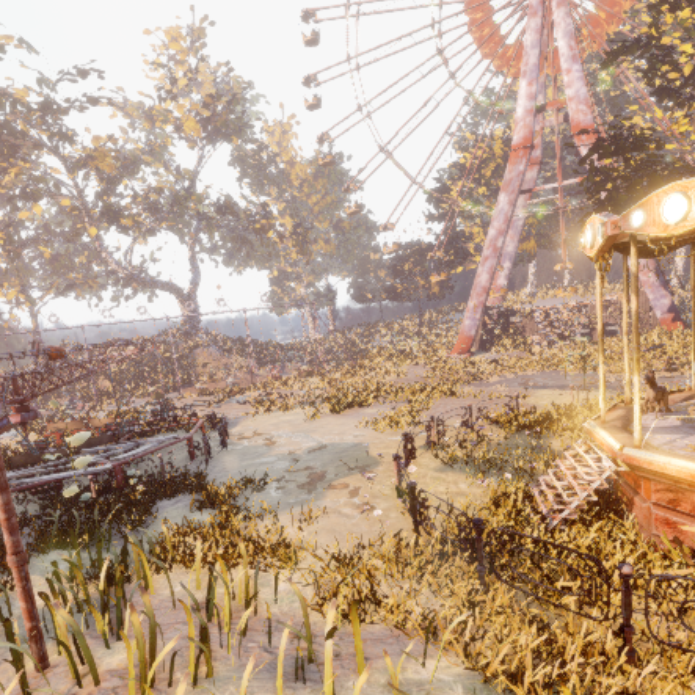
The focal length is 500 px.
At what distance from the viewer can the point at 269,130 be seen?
7680 centimetres

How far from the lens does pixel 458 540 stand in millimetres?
7981

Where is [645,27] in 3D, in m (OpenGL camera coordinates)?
(14.80, 15.71, -27.76)

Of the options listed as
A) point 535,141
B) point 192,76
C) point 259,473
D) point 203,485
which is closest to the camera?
point 203,485

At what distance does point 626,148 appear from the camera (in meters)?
26.0

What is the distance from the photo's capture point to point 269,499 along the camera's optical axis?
1165 centimetres

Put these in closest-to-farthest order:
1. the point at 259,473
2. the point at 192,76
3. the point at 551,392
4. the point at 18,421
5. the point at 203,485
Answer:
the point at 203,485 < the point at 259,473 < the point at 18,421 < the point at 551,392 < the point at 192,76

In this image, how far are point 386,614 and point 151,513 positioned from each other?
24.5ft

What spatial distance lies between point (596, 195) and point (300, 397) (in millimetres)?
20599

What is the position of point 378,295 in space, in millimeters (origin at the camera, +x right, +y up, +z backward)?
(4535, 7307, -76866)

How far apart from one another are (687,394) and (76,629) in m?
12.9

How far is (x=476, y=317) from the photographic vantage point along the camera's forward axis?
42092 millimetres

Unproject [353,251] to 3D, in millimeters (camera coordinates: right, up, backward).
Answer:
(778, 14122, -79069)

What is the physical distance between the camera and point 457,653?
5629 millimetres

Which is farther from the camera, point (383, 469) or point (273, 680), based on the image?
point (383, 469)

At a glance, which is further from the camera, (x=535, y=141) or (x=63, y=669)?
(x=535, y=141)

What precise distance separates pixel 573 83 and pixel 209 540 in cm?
4181

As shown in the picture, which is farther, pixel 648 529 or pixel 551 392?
pixel 551 392

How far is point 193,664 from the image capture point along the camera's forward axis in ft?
16.9

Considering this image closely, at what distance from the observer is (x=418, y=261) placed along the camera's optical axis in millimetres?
66925

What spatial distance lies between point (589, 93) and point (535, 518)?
1629 inches

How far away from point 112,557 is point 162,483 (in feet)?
13.7

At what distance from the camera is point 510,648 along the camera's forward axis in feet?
19.1
